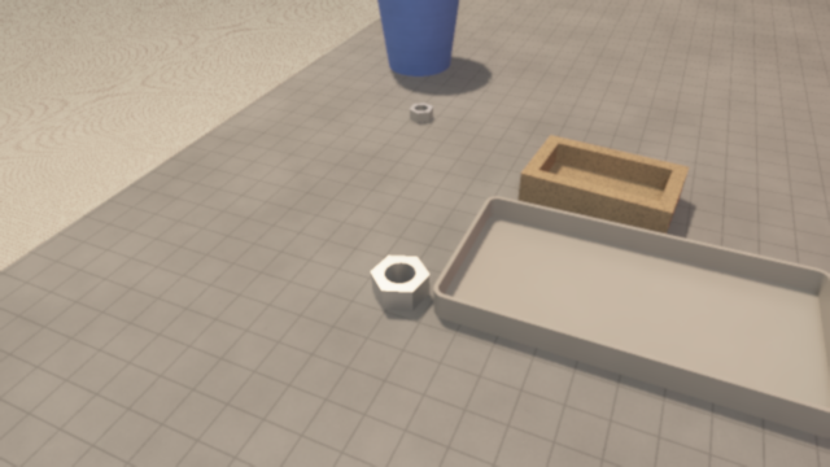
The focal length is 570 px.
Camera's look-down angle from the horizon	38 degrees
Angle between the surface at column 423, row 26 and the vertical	7 degrees
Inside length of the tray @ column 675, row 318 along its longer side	17.1 centimeters
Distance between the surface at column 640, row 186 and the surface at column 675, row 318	10.6 centimeters
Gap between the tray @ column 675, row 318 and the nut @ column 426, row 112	12.9 centimeters
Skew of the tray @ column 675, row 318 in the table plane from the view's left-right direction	24 degrees
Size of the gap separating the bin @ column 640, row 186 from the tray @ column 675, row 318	1.0 centimeters
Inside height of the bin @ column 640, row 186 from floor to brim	1.4 centimeters
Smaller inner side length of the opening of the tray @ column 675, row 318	8.6 centimeters
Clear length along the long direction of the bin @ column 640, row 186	7.0 centimeters
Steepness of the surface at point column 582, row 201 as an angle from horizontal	90 degrees
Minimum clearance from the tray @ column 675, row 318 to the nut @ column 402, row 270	0.6 centimeters
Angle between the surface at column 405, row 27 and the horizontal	83 degrees
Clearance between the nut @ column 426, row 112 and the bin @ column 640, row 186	10.2 centimeters
